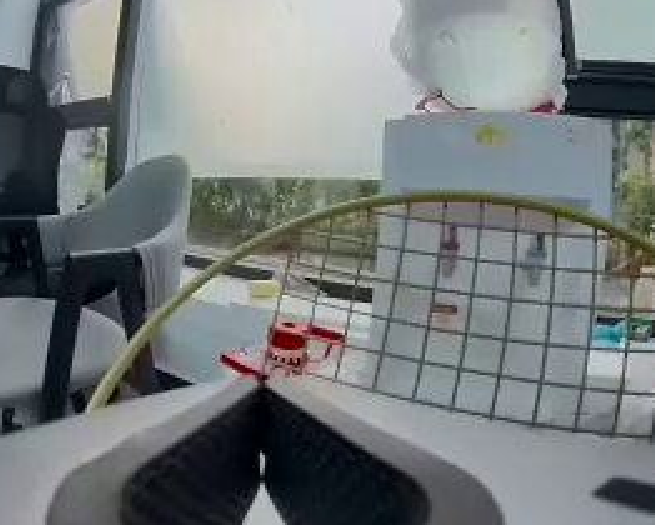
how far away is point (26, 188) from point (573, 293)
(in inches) ~60.5 in
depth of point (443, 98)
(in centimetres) ~54.4 cm
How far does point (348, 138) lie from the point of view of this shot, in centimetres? ~123.2 cm
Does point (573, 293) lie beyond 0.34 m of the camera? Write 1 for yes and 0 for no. 1
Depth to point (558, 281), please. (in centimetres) ~46.0 cm
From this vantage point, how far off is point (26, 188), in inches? ~41.9 in
